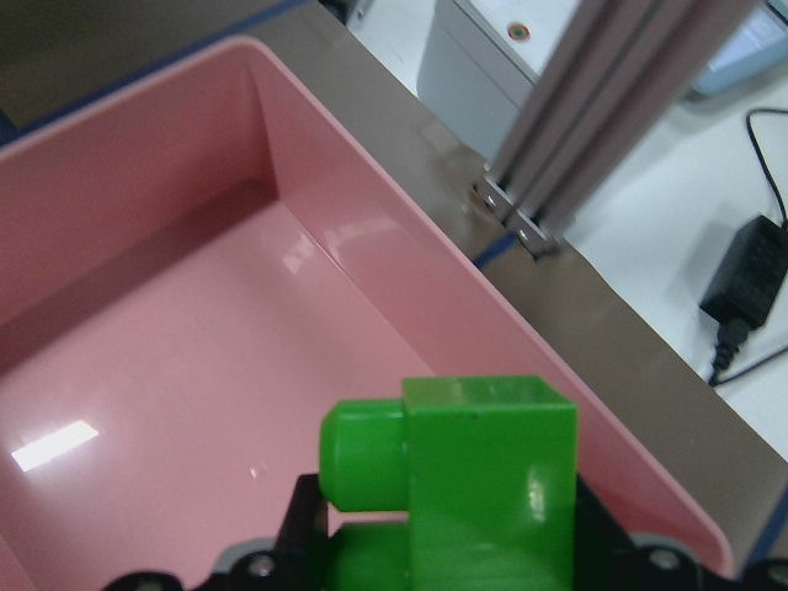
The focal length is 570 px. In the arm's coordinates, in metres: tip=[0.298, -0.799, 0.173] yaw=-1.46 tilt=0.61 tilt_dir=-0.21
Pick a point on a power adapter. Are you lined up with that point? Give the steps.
Power adapter: pixel (743, 289)
Going straight down, the gripper lands at: (438, 501)
Gap right in the picture ≈ 0.329 m
Gap up in the picture ≈ 0.195 m
Picture right, in the arm's axes = (cos(yaw), sin(yaw)) = (cos(-1.46), sin(-1.46)) = (0.111, -0.994)
Picture up, in the arm's axes = (-sin(yaw), cos(yaw)) = (0.994, 0.111)
Move = gap right * picture right + gap up * picture up = 0.329 * (0.111, -0.994) + 0.195 * (0.994, 0.111) = (0.230, -0.305) m
New position = tip + move = (0.298, -0.799) + (0.230, -0.305) = (0.528, -1.104) m
Length of the move = sqrt(0.230^2 + (-0.305)^2) = 0.382 m
Lined up (within 0.02 m)? 0.382 >= 0.02, so no
